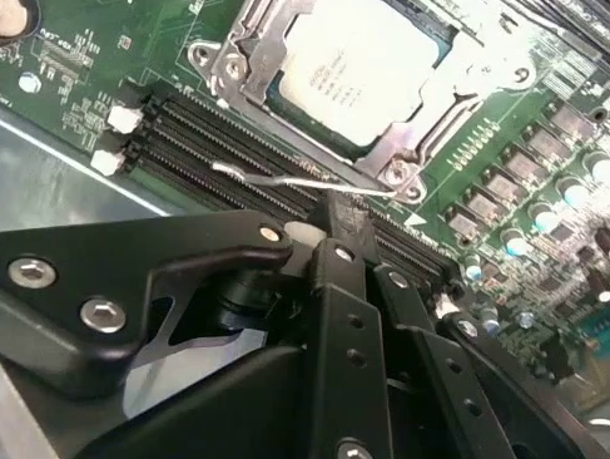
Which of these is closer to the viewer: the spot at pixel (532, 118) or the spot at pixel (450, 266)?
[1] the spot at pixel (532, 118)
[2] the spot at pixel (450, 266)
[1]
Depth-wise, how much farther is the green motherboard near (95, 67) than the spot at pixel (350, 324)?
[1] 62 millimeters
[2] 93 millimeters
[2]
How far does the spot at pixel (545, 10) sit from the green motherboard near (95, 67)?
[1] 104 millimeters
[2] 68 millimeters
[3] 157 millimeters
[3]
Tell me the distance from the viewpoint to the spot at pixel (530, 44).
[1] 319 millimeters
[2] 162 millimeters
[2]
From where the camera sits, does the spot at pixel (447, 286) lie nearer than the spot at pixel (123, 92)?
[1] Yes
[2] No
[2]
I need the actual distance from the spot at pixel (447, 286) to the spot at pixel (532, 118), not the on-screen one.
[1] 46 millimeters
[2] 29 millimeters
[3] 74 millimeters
[3]
